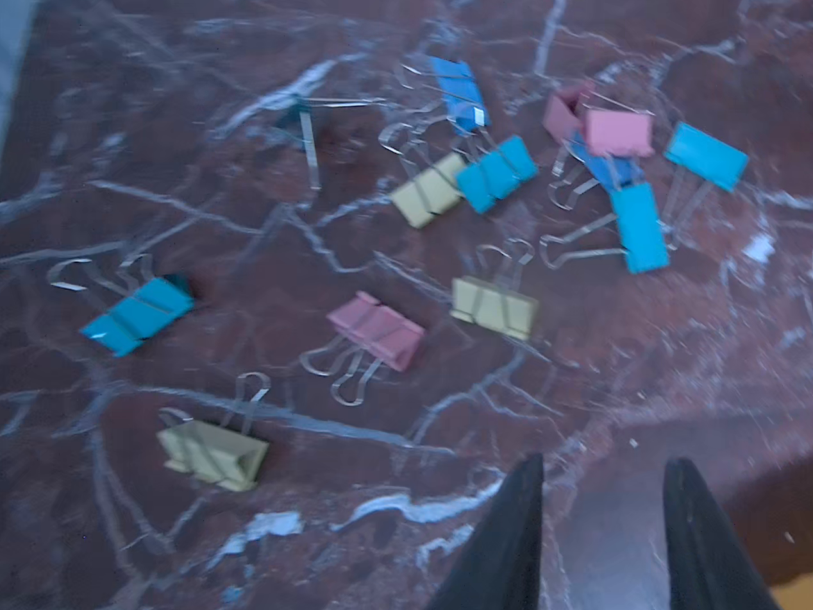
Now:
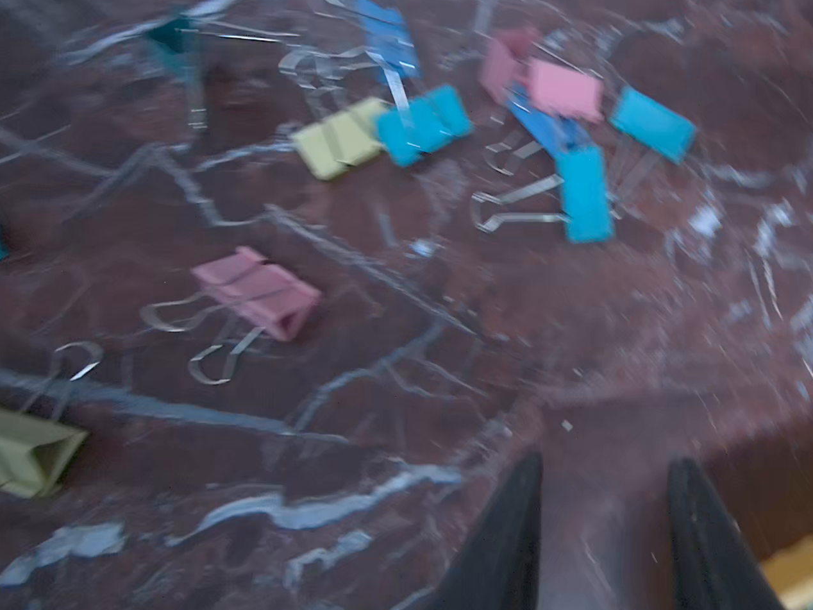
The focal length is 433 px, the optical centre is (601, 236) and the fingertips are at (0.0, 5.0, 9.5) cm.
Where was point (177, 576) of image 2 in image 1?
[341, 554]
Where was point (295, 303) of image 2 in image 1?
[406, 341]
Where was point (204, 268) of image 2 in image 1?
[336, 314]
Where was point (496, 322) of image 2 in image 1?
[568, 351]
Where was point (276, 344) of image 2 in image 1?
[393, 372]
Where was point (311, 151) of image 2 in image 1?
[406, 205]
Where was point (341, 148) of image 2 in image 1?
[429, 199]
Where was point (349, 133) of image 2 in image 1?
[435, 185]
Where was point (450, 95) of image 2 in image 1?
[516, 145]
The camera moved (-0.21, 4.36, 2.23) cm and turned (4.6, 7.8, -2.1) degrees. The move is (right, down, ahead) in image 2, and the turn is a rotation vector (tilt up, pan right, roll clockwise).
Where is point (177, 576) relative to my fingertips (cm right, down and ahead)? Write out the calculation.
Same point in image 1: (341, 554)
Lens distortion: small, but non-square pixels can throw off triangulation
Depth ≈ 18.9 cm
Right of the camera ≈ -18.6 cm
Down from the camera ≈ 14.0 cm
From the fingertips = (right, down, depth) - fingertips = (-18.6, 14.0, 18.9) - (0.0, 5.0, 9.5) = (-18.6, 9.0, 9.4) cm
Would closing now pinch that exact spot? no
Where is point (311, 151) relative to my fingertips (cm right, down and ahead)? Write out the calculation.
Same point in image 1: (406, 205)
Lens distortion: small
With the camera's turn undone = (406, 205) rotated by (-4.6, -7.8, 2.1) degrees = (332, 230)
Disparity in y = 230 - 151 = 79 px
Pixels from centre = 230 - 236 = -6 px
Depth = (focal length * move down - pixels from centre * move ahead) / disparity = (433 * 4.36 - (-6) * 2.23) / 79 = (1887.88 - (-13.38)) / 79 = 1901.26 / 79 = 24.1 cm
Right of the camera ≈ -16.2 cm
Down from the camera ≈ -4.4 cm
From the fingertips = (right, down, depth) - fingertips = (-16.2, -4.4, 24.1) - (0.0, 5.0, 9.5) = (-16.2, -9.4, 14.6) cm
Would closing now pinch that exact spot? no
